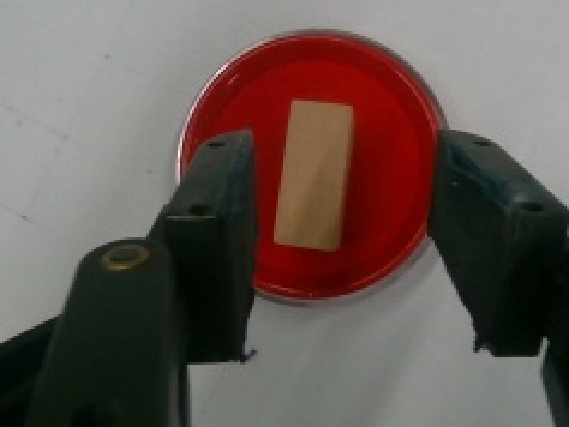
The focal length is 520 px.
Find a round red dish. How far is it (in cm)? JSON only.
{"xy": [330, 68], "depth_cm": 15.2}
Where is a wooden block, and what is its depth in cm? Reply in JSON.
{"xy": [318, 140], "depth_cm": 12.6}
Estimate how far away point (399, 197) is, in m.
0.15
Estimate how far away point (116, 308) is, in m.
0.07
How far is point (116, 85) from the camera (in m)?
0.17
